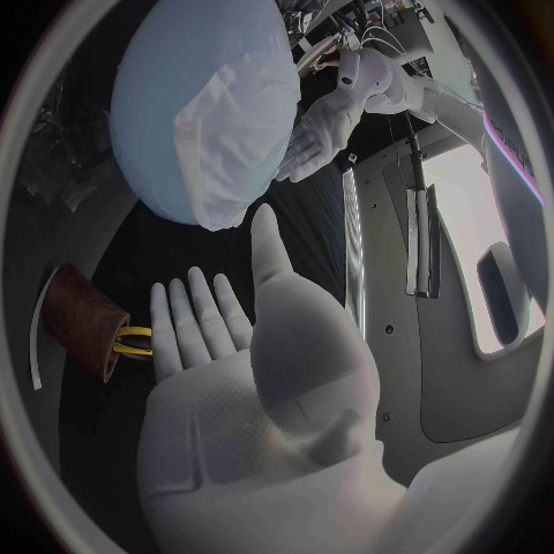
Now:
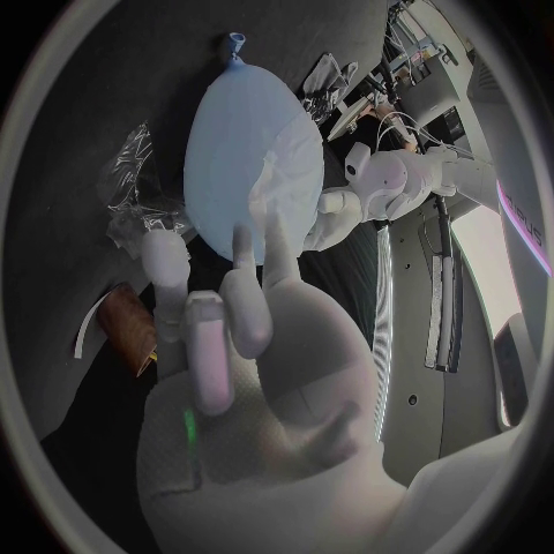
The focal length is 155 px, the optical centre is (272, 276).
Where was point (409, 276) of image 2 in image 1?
[377, 215]
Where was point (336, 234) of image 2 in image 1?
[325, 153]
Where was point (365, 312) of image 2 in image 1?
[336, 252]
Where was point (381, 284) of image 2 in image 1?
[349, 225]
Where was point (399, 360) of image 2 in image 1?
[374, 295]
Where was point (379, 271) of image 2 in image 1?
[346, 213]
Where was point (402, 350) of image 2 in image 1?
[375, 285]
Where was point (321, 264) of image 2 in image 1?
[287, 205]
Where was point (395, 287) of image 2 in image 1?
[363, 227]
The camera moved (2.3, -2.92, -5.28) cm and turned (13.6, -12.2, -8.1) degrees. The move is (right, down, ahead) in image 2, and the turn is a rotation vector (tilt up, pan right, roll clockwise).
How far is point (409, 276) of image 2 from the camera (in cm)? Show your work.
Same point in image 1: (377, 215)
Lens distortion: too large to triangulate
Depth ≈ 146.5 cm
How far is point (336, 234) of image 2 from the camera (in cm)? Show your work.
Same point in image 1: (325, 153)
Lens distortion: too large to triangulate
Depth ≈ 26.6 cm
